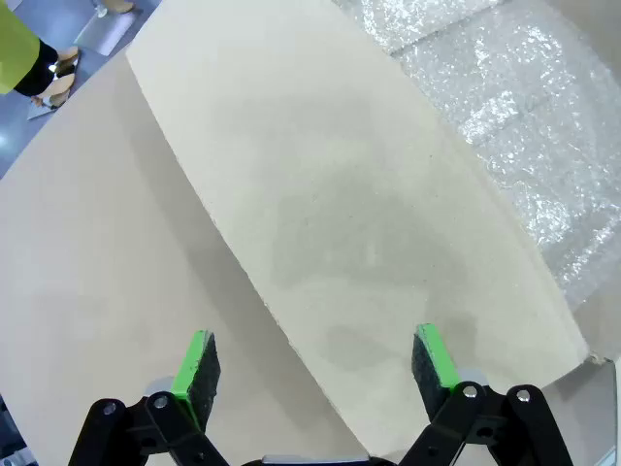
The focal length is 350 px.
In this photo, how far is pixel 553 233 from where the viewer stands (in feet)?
0.698

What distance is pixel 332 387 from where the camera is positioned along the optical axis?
17.8 cm

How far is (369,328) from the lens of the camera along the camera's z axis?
0.166m

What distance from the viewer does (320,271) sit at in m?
0.173

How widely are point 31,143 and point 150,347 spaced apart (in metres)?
0.264

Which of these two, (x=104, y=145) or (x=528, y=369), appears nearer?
(x=528, y=369)

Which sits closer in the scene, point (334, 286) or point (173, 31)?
point (334, 286)

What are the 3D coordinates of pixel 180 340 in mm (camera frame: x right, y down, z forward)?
(-96, 76, 244)

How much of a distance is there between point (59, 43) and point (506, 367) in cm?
217.9

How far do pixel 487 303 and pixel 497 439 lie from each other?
0.068 metres

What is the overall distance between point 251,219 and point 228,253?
7.0cm

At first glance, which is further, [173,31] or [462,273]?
[173,31]

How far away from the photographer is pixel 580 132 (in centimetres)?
21.7

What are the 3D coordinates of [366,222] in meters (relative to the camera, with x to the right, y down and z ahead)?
(0.026, -0.007, 0.161)

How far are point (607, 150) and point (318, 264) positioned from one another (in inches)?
10.30

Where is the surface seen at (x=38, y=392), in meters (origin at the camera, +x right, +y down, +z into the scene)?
(-0.279, 0.158, 0.258)

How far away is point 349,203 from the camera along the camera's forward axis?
163 mm

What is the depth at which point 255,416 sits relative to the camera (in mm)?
232

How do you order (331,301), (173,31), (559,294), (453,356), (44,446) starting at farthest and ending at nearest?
(44,446)
(173,31)
(331,301)
(453,356)
(559,294)

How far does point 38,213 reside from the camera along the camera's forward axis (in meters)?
0.276

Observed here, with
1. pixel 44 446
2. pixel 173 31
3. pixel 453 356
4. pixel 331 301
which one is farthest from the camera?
pixel 44 446

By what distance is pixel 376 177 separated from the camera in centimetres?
15.6

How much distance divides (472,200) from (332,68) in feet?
0.298
